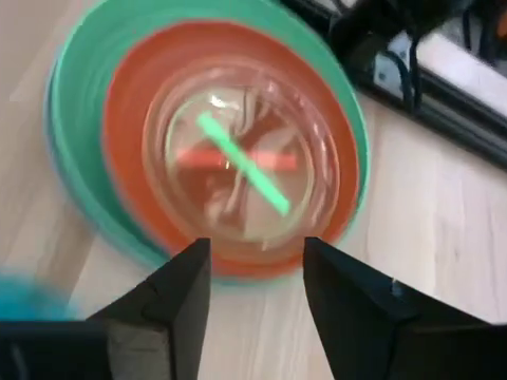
Question: Distance from the end of the fingers to the red-orange plate seen at (160, 212), please. (in metres)
Answer: 0.107 m.

